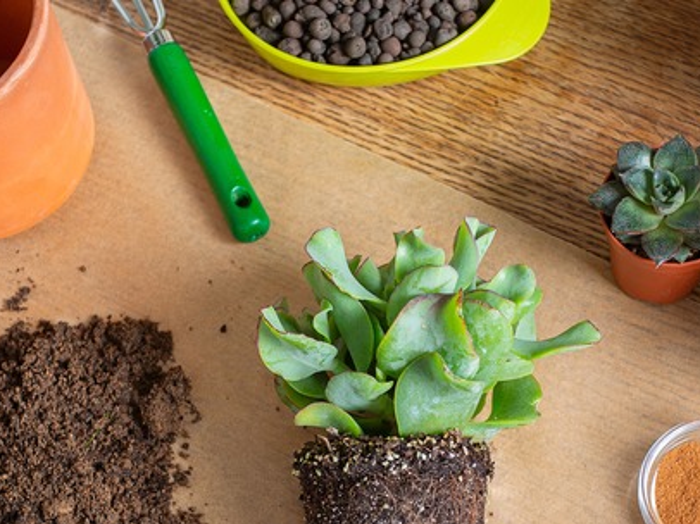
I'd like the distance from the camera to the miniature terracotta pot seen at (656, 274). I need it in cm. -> 82.9cm
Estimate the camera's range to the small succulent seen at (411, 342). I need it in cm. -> 74.9cm
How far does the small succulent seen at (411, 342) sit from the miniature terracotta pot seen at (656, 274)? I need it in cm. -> 13.7cm
